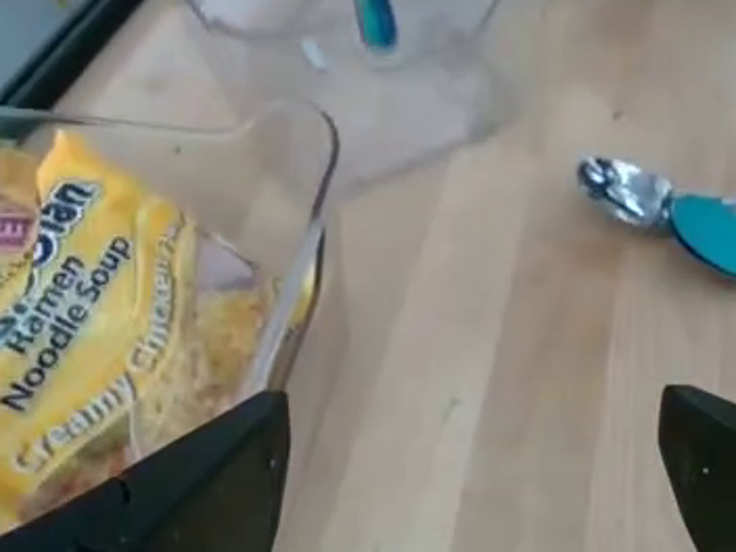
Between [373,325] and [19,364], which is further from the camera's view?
[373,325]

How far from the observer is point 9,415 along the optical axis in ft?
0.727

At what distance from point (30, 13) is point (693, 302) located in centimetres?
228.9

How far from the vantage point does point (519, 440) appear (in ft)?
0.866

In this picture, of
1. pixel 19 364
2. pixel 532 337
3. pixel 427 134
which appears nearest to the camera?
pixel 19 364

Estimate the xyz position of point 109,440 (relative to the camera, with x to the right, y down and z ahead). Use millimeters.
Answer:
(-88, 56, 235)

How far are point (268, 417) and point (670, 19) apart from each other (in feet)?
1.367

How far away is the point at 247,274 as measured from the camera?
27.9cm

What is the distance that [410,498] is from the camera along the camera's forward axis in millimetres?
255

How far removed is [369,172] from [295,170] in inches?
1.55

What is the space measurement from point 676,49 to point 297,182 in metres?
0.239

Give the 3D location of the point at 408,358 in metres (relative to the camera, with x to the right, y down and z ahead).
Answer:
(0.018, 0.036, 0.292)

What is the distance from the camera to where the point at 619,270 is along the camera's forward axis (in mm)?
306

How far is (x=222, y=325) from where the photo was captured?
26.8cm

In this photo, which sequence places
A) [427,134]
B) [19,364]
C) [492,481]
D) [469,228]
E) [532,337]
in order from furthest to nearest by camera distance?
[427,134] > [469,228] > [532,337] > [492,481] > [19,364]

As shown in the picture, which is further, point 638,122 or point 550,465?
point 638,122

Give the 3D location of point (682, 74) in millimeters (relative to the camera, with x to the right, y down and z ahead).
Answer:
(182, -116, 382)

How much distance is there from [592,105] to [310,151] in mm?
159

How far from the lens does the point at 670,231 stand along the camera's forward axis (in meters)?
0.316

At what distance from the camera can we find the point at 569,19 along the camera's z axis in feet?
1.383

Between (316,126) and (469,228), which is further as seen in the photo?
(316,126)

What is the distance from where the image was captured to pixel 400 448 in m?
0.268
